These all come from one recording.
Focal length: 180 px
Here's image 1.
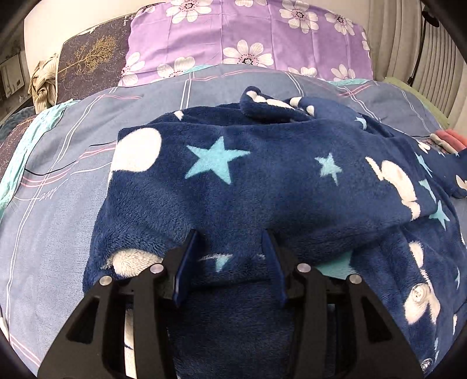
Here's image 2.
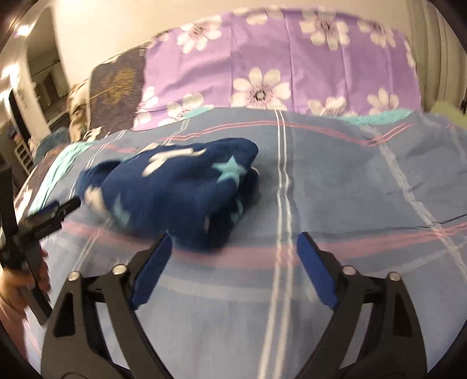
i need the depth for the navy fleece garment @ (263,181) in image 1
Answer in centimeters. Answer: 12.8
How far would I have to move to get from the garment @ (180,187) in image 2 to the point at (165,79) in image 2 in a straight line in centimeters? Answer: 76.1
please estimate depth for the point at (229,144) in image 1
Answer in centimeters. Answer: 15.0
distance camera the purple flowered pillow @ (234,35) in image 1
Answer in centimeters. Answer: 60.9
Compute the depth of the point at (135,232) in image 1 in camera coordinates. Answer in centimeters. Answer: 10.1
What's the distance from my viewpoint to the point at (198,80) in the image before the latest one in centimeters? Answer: 44.3
